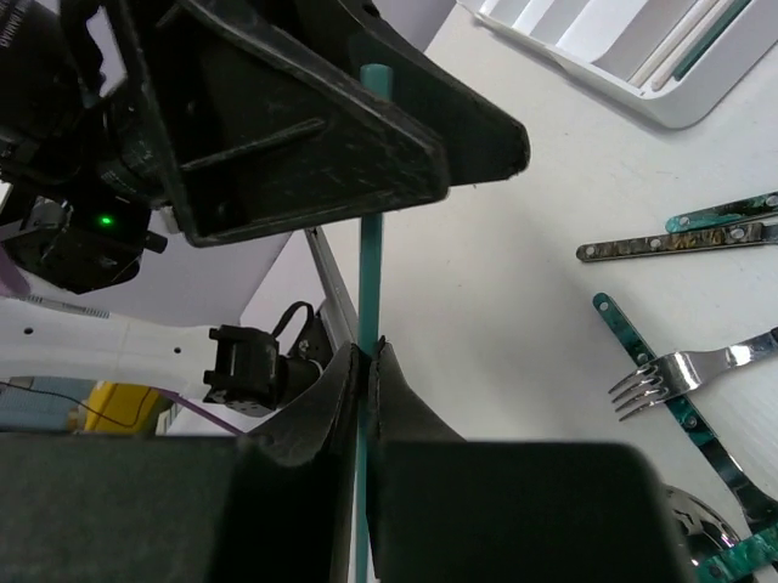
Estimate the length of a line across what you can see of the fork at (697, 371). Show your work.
Physical span: about 2.1 cm
Endpoints: (689, 351), (703, 386)
Apparent span = sqrt((703 - 689)^2 + (386 - 351)^2) = 38 px
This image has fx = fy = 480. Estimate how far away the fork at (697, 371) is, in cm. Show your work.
Depth = focal length * physical span / apparent span = 480 * 2.1 / 38 = 26.5 cm
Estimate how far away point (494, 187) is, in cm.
45.7
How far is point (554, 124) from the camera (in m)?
0.418
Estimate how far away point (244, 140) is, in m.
0.136
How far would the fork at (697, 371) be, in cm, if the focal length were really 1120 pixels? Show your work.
Depth = focal length * physical span / apparent span = 1120 * 2.1 / 38 = 61.9 cm
